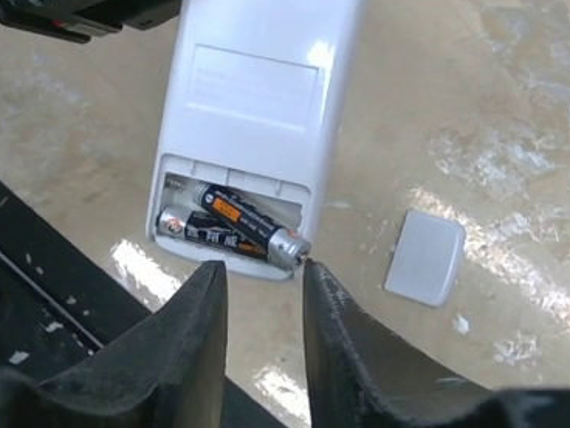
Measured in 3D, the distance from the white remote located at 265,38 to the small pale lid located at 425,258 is 8.2 inches.
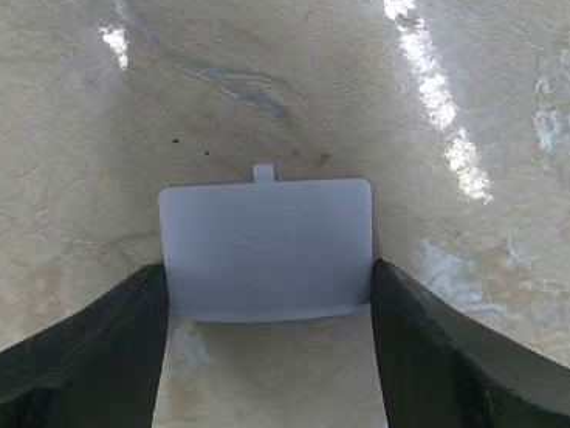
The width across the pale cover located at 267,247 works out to 1.9 inches.
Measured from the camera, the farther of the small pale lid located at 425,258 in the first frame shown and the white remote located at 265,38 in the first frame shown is the small pale lid.
